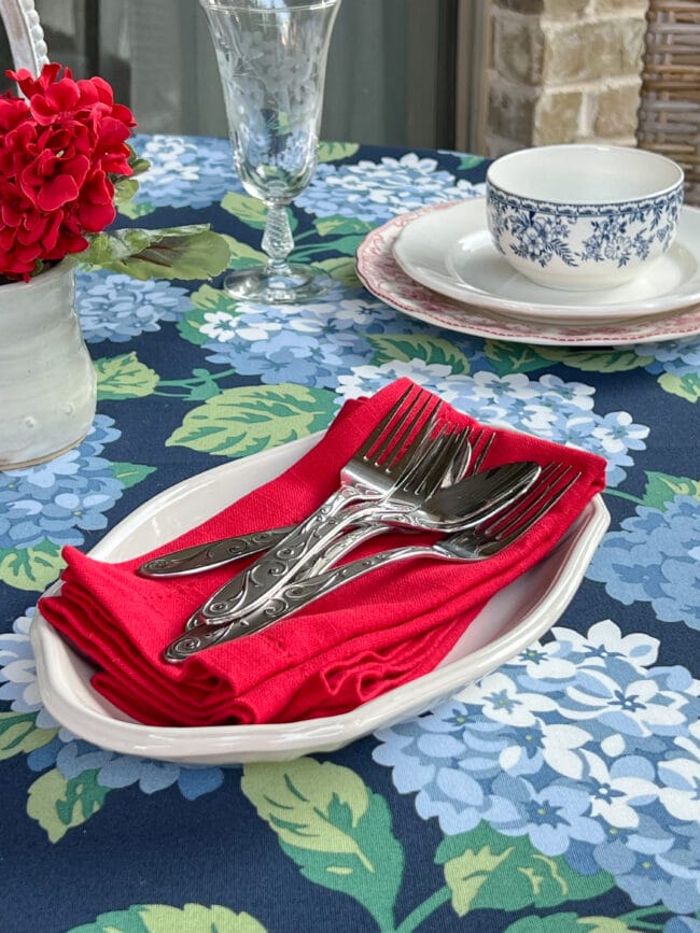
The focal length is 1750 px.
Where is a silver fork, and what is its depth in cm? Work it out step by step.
Pixel: (442, 550)
Endpoints: (164, 656), (577, 479)
Size in pixels = sqrt((577 - 164)**2 + (656 - 479)**2) = 449 px
True size ~ 20.0 cm
Distance from the camera = focal length * true size / size in pixels = 1750 * 20.0 / 449 = 78.0 cm
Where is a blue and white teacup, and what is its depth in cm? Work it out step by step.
Pixel: (583, 212)
Endpoints: (488, 216), (680, 208)
Size in pixels = sqrt((680 - 488)**2 + (216 - 208)**2) = 192 px
True size ~ 11.1 cm
Distance from the camera = focal length * true size / size in pixels = 1750 * 11.1 / 192 = 101.2 cm
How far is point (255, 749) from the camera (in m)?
0.666
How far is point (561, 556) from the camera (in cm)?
77.7
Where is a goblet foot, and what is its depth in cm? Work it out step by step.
Pixel: (278, 284)
Endpoints: (224, 285), (333, 282)
Size in pixels = sqrt((333 - 224)**2 + (285 - 282)**2) = 109 px
True size ~ 6.9 cm
Distance from the camera = focal length * true size / size in pixels = 1750 * 6.9 / 109 = 110.8 cm
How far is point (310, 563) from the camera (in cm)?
76.5
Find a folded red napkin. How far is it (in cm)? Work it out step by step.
Pixel: (311, 637)
Endpoints: (96, 663), (600, 486)
Size in pixels = sqrt((600 - 96)**2 + (663 - 486)**2) = 534 px
True size ~ 22.2 cm
Distance from the camera = focal length * true size / size in pixels = 1750 * 22.2 / 534 = 72.8 cm
